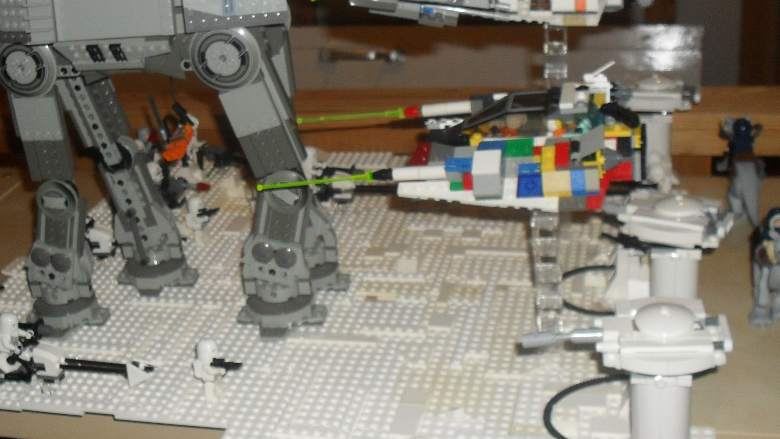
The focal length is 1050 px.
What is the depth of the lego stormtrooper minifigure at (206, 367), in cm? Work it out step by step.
Opposite edges: (196, 345), (216, 399)
True size ≈ 3.7 cm
Size in the image = √((216 - 196)² + (399 - 345)²) = 58 px
Depth = focal length × true size / size in the image = 1050 × 3.7 / 58 = 67.0 cm
